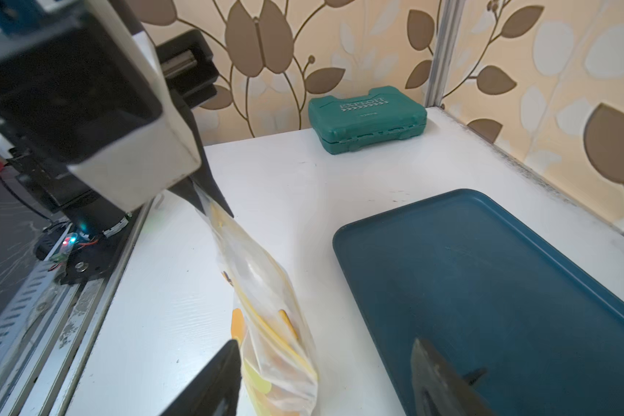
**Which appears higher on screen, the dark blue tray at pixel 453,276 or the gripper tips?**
the dark blue tray at pixel 453,276

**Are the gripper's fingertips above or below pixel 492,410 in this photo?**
above

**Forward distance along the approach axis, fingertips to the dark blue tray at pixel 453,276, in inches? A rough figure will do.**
7 inches

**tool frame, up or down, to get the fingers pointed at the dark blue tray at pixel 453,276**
down

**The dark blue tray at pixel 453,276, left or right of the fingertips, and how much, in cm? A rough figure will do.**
right 16 centimeters

